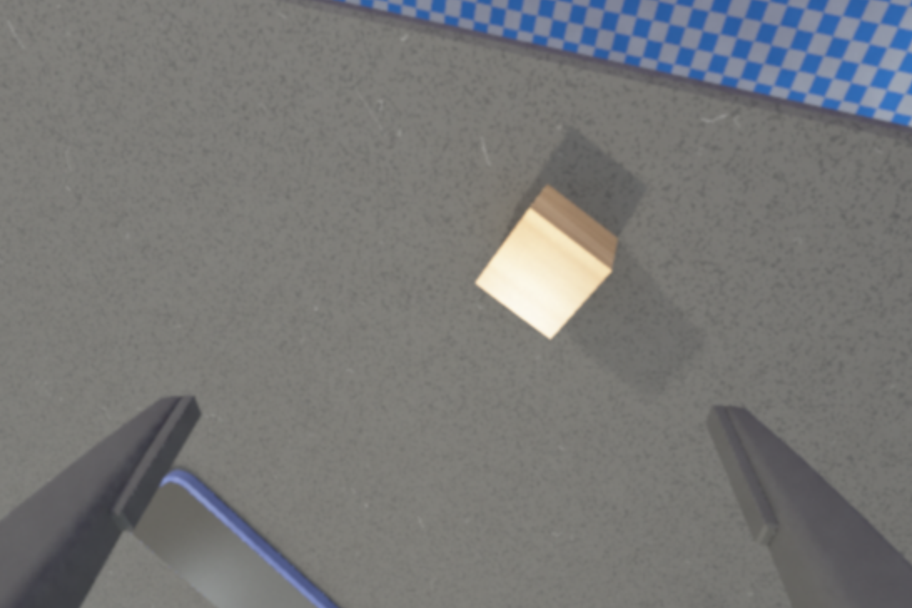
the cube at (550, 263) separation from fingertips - 3 inches
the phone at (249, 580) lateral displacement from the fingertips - 5 inches to the left
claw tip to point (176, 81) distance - 7 inches
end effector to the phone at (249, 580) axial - 4 inches
